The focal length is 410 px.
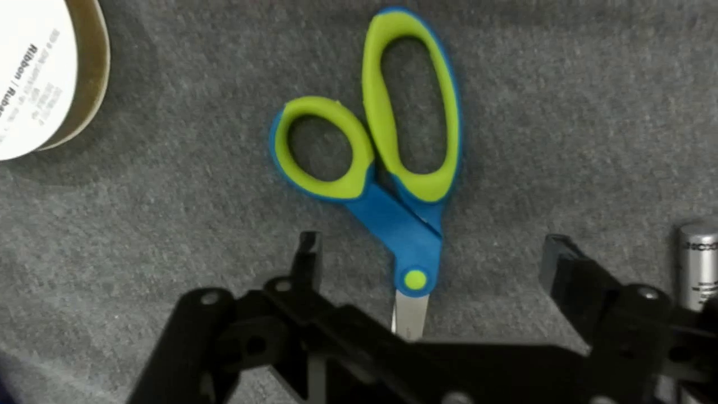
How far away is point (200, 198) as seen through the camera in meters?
0.199

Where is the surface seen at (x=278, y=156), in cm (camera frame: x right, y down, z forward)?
(-3.5, -2.1, 18.1)

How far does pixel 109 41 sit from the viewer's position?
18.0cm

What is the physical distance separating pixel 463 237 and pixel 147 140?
155 mm

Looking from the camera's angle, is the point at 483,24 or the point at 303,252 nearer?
the point at 303,252

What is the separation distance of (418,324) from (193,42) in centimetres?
16.7

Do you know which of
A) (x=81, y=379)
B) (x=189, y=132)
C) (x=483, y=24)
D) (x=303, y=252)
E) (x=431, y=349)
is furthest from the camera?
(x=81, y=379)

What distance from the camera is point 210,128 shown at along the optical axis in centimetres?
18.9

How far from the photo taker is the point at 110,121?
0.191 m

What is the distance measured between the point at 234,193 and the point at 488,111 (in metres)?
0.122

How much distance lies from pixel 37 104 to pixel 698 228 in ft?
0.957

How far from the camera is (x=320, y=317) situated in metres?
0.094

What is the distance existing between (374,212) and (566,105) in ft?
0.310

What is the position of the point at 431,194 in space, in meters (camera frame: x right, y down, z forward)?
(0.032, -0.004, 0.180)

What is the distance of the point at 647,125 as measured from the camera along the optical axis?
17.7 centimetres

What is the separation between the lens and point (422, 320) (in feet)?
0.673

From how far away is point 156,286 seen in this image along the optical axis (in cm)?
21.5

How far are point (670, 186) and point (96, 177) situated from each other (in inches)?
10.52

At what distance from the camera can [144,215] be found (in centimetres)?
20.3

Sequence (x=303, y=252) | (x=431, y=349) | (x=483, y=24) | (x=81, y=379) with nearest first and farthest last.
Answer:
1. (x=431, y=349)
2. (x=303, y=252)
3. (x=483, y=24)
4. (x=81, y=379)

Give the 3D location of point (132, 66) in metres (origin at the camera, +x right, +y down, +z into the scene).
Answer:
(-0.101, -0.061, 0.183)

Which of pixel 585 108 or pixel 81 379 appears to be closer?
pixel 585 108
